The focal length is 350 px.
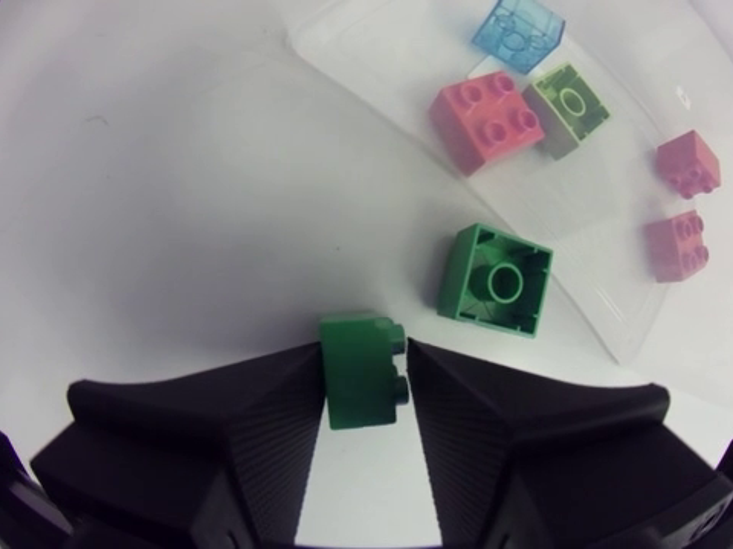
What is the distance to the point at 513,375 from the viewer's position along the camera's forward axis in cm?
6.5

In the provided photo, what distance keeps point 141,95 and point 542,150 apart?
0.605ft

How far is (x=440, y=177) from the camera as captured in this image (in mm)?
129

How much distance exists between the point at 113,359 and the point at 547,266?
0.562 ft

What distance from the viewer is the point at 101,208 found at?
11.5 cm

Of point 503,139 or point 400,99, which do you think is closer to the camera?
point 503,139

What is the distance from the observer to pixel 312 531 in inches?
4.65

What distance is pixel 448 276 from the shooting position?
0.405ft

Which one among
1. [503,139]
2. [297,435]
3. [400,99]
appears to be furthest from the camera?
[400,99]

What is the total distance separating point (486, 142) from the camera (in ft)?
0.353

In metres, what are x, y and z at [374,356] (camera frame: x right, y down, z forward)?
(0.002, 0.024, 0.100)

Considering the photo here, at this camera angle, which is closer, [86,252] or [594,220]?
[86,252]

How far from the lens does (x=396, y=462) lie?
0.403 feet

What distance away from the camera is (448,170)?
129mm

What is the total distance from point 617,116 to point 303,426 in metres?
0.208

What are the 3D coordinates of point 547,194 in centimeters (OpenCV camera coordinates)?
(7.8, -3.4, 13.3)

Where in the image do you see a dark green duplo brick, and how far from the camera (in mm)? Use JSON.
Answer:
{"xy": [356, 359], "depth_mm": 101}

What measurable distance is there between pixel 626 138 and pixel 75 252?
0.281 m
